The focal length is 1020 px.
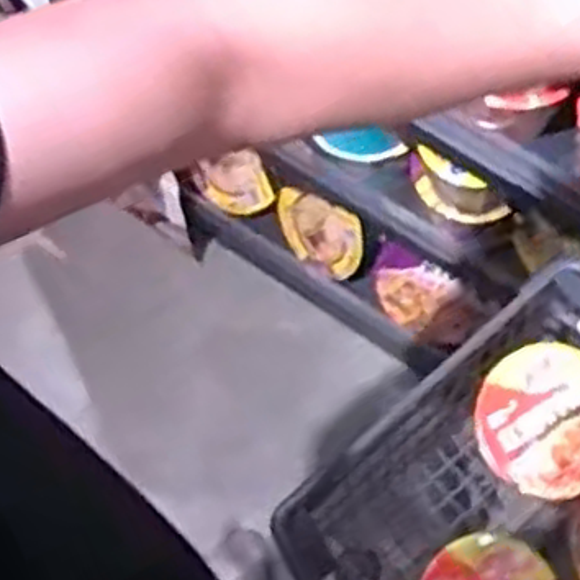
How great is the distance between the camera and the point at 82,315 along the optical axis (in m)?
1.657

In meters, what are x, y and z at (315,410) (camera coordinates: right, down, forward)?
(0.043, 0.190, 1.673)

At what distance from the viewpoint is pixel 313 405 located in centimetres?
167.4

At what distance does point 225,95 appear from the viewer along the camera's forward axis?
1.312 feet

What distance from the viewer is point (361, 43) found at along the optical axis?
0.421 metres

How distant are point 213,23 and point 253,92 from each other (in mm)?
32

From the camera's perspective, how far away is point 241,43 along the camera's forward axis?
0.398 meters

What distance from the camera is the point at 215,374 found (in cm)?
168.8

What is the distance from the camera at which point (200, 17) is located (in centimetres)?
39.0

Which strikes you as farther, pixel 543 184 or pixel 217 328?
pixel 217 328

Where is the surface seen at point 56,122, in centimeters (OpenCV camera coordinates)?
(-7.8, -5.8, 35.9)

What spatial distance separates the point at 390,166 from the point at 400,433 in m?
0.378

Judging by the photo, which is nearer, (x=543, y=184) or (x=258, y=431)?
(x=543, y=184)

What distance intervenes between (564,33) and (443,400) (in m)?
0.626

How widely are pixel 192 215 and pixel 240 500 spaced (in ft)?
1.480

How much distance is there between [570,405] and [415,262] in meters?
0.541

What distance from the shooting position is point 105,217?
5.259 feet

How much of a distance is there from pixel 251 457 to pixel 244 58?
1.320m

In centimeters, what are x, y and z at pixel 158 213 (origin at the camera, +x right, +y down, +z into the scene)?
(-19.2, -11.6, 155.5)

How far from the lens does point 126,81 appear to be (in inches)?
14.74
